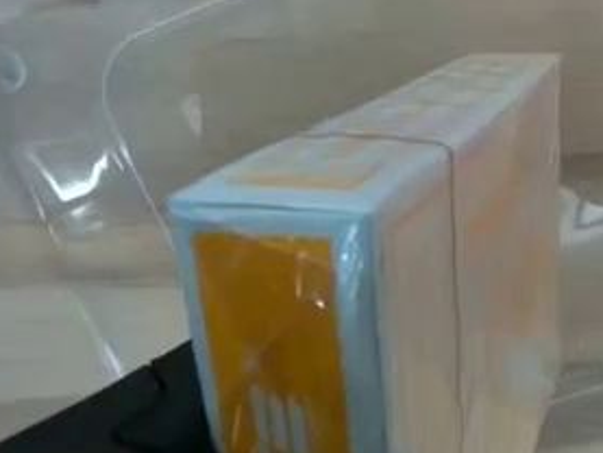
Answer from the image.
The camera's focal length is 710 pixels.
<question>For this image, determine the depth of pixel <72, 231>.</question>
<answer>16.7 centimetres</answer>
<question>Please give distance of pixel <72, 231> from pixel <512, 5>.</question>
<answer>10.7 centimetres</answer>
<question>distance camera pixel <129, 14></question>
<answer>14.8 centimetres</answer>
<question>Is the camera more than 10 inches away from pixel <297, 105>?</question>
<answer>no</answer>
